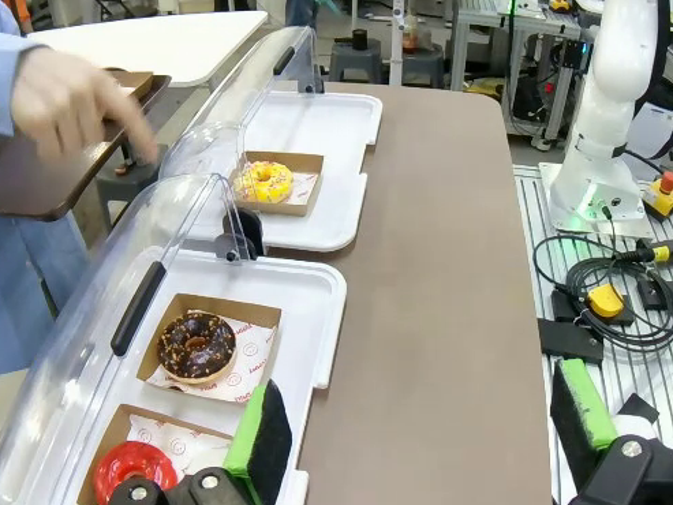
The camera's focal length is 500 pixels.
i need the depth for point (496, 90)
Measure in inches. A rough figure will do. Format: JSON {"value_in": 97}
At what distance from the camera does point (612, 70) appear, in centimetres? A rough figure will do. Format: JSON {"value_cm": 70}
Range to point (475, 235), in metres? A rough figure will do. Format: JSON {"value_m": 0.72}
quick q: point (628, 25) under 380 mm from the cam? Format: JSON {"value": false}
